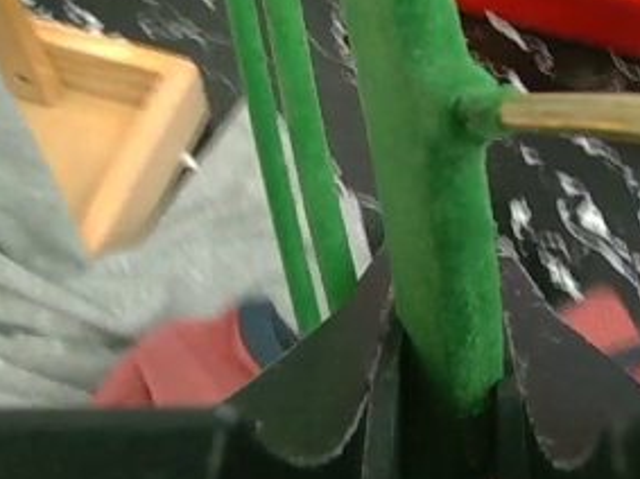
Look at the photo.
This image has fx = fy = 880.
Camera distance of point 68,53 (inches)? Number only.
22.8
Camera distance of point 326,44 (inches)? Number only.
25.1
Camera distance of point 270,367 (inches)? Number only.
3.5
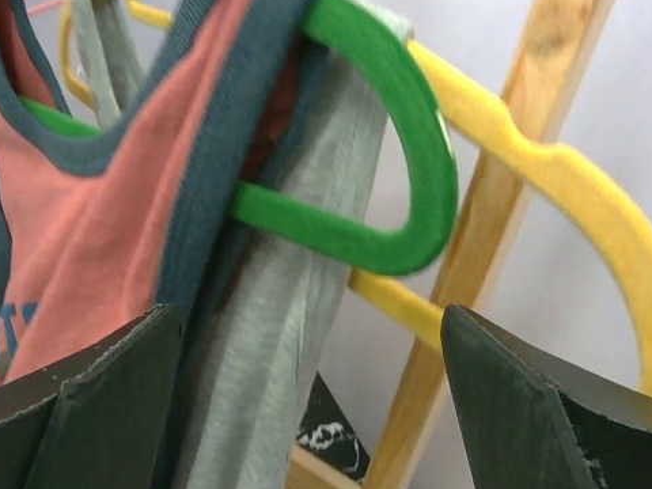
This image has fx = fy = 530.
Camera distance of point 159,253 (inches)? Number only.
6.5
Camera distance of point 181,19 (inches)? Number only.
6.1
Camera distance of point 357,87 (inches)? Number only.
6.1
